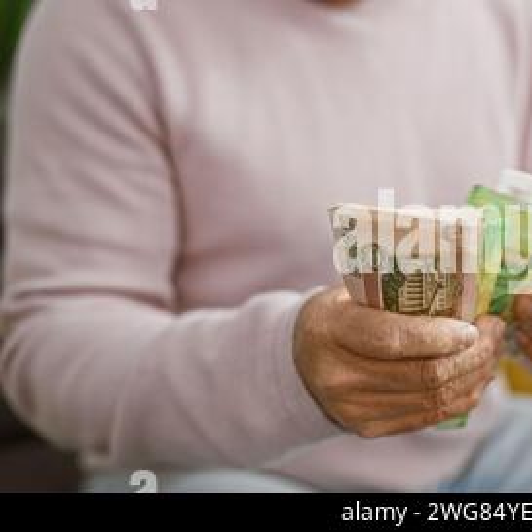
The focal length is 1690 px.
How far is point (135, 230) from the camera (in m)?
0.907
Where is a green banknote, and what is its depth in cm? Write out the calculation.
Location: (523, 246)
Endpoints: (509, 318), (529, 205)
Span in the image = sqrt((529 - 509)^2 + (318 - 205)^2) = 115 px
Real span ≈ 5.3 cm
Distance = focal length * real span / span in the image = 1690 * 5.3 / 115 = 77.9 cm
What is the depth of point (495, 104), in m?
0.969
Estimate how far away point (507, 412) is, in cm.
104.0
